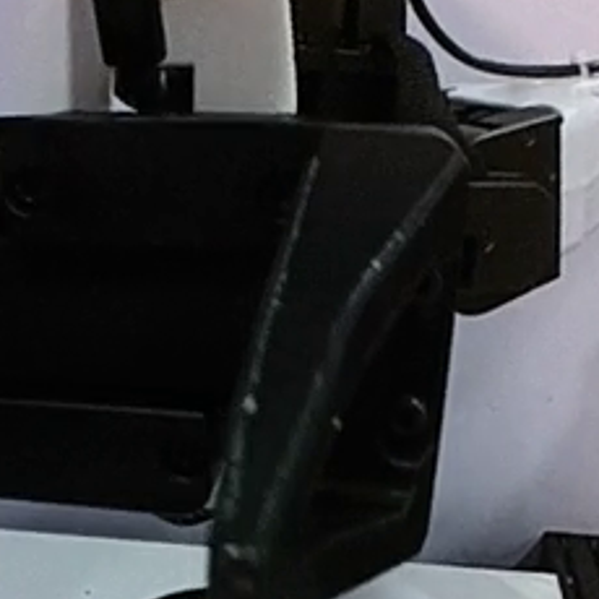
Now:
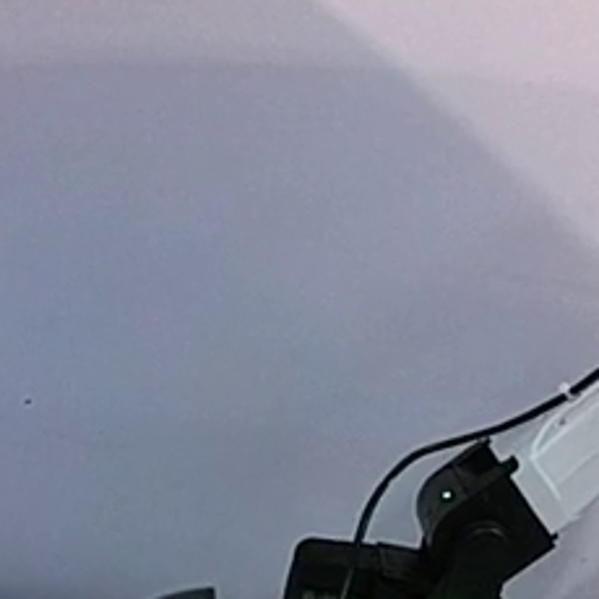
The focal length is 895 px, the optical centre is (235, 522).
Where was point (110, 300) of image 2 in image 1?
hidden
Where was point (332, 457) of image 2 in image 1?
hidden
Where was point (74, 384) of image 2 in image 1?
out of view
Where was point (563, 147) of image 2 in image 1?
out of view
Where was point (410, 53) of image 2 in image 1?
out of view
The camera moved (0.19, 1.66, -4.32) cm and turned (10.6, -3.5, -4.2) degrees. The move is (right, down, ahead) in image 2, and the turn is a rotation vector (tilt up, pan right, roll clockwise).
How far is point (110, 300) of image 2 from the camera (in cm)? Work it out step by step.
Same point in image 1: hidden, so can't triangulate
Estimated depth ~ 77.8 cm
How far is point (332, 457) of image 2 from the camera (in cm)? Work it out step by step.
Same point in image 1: hidden, so can't triangulate
Estimated depth ~ 78.9 cm
